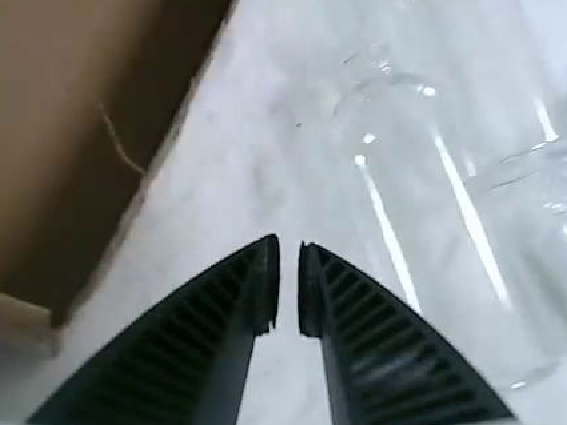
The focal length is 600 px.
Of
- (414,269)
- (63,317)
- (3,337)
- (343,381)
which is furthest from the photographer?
(414,269)

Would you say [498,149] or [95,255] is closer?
[95,255]

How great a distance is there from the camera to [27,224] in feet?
0.598

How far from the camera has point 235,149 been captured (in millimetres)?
210

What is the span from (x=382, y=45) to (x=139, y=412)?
0.627 ft

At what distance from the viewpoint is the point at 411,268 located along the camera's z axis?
0.703 feet

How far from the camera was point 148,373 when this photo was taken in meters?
0.096

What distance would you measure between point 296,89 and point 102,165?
75mm

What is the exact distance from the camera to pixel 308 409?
18.9 cm

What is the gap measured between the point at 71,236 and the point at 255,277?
83 millimetres

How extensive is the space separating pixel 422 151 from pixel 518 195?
0.141ft

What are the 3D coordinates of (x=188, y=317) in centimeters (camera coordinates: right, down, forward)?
(-1.7, 1.9, 11.1)

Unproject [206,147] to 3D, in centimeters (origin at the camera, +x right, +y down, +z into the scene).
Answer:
(-2.7, -2.3, 20.8)

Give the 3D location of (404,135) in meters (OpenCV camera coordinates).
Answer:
(0.047, -0.030, 0.228)

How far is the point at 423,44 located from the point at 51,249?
0.165 metres

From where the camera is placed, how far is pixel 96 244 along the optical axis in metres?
0.185

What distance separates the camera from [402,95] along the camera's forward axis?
23.5cm

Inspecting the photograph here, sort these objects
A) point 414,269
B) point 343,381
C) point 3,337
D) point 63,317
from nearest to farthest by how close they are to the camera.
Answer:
point 343,381, point 63,317, point 3,337, point 414,269

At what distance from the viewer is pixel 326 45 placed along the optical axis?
0.233 m

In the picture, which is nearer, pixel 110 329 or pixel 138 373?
pixel 138 373

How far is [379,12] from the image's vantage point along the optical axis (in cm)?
24.8

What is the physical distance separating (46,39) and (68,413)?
15.0 cm

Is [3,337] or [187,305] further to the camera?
[3,337]
